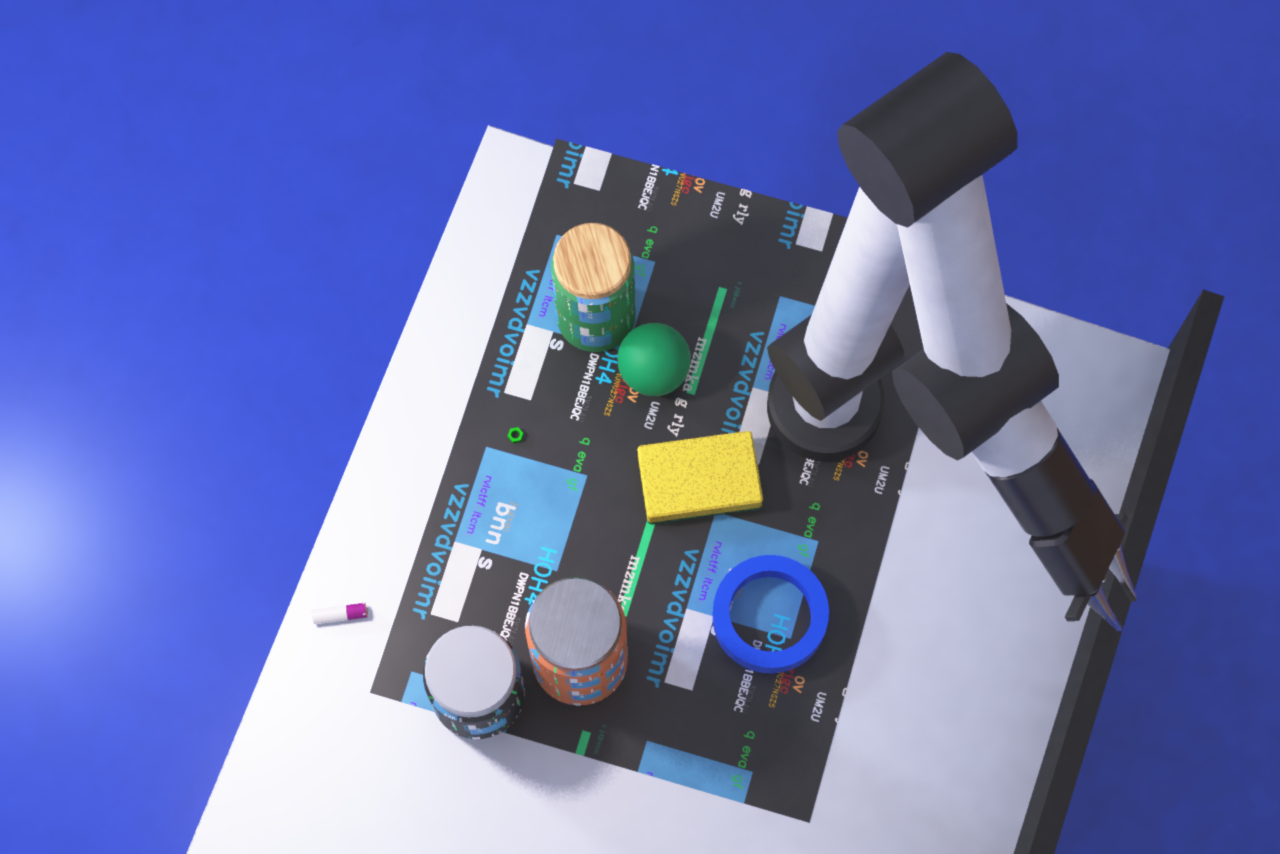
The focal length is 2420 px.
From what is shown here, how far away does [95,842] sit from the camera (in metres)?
2.918

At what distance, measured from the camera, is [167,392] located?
10.150ft

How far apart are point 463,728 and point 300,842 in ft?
0.600

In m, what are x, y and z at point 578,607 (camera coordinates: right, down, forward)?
(-0.053, 0.155, 2.078)

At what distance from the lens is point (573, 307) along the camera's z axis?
2201 millimetres

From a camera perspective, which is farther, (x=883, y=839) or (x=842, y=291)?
(x=883, y=839)

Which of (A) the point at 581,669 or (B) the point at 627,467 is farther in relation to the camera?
(B) the point at 627,467

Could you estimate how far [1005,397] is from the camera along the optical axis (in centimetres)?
174.3

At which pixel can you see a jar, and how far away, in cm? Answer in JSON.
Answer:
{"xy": [474, 682], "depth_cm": 210.5}

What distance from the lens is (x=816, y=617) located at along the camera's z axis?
7.229ft

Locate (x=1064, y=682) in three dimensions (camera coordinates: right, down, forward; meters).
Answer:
(0.388, 0.233, 2.209)

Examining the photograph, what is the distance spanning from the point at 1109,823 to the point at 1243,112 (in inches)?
38.18

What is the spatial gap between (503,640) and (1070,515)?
0.554 m

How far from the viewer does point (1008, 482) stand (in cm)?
179.3

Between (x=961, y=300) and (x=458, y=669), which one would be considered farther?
(x=458, y=669)

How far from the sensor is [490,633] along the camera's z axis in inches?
83.39

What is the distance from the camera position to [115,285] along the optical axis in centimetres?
313.9

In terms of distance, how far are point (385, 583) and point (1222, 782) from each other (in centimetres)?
120.5
